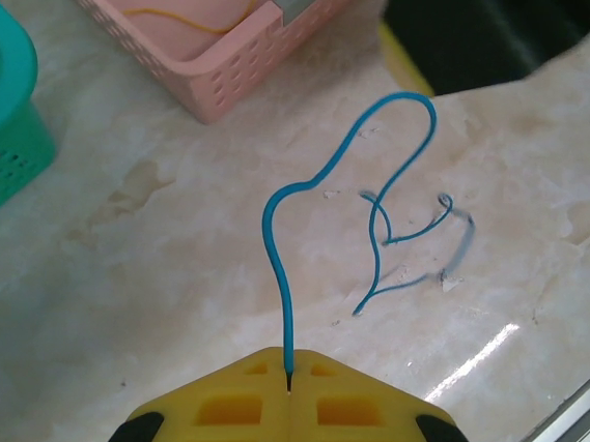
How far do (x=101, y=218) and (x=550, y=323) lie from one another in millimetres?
302

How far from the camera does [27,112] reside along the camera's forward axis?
0.206 m

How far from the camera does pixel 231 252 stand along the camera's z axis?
266 mm

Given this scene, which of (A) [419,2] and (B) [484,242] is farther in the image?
(B) [484,242]

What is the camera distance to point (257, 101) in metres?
0.290

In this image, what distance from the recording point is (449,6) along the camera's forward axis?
0.129 metres

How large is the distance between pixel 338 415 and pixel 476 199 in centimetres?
24.4

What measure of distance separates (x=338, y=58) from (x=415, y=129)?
0.077 meters

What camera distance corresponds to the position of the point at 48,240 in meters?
0.262

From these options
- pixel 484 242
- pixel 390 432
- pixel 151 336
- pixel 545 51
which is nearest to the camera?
pixel 390 432

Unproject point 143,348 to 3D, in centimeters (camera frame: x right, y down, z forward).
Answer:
(-9.4, 7.9, 25.0)

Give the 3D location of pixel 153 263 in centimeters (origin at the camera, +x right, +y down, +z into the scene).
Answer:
(-9.1, 2.8, 26.2)

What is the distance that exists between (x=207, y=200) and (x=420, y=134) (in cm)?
15.6

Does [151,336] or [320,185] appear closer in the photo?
[151,336]

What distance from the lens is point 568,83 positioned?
0.305m

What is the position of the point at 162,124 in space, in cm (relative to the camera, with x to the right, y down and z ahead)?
(-9.3, -6.7, 28.2)

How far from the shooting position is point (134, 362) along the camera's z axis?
24.8 cm

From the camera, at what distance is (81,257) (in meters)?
0.260

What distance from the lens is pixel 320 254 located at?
0.269 m

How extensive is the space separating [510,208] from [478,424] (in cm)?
14.2

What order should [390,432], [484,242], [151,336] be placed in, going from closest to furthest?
[390,432], [151,336], [484,242]

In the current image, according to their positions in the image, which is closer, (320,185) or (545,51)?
(545,51)

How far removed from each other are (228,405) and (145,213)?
218mm
